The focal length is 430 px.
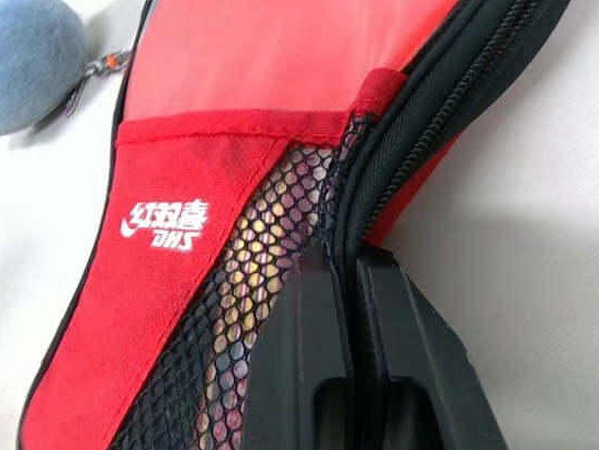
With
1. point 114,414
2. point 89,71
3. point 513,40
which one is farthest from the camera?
point 89,71

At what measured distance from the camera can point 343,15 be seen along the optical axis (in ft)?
0.401

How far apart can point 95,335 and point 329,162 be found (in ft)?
0.300

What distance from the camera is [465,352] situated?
65 mm

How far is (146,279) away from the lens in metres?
0.128

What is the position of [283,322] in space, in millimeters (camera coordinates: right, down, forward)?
(-2, 15, 69)

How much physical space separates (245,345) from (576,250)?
7.6 centimetres

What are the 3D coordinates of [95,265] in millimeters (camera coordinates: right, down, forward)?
(-70, 14, 149)

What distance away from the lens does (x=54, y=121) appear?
27.7 centimetres

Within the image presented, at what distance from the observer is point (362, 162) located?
85 millimetres

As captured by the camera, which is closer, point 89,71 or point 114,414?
point 114,414

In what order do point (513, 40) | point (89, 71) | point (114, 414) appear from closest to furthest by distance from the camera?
point (513, 40), point (114, 414), point (89, 71)

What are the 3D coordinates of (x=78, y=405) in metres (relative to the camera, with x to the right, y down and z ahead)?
(-0.065, 0.053, 0.127)

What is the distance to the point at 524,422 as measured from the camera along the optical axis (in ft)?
0.294

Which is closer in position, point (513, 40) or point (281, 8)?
point (513, 40)

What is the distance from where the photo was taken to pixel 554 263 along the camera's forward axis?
9.5 cm

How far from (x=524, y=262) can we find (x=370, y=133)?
4.7cm

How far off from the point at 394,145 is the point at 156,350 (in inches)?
3.23

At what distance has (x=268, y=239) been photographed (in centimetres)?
10.4

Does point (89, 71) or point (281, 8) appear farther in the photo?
point (89, 71)

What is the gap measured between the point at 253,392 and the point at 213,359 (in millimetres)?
43

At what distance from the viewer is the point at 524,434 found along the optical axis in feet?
0.291
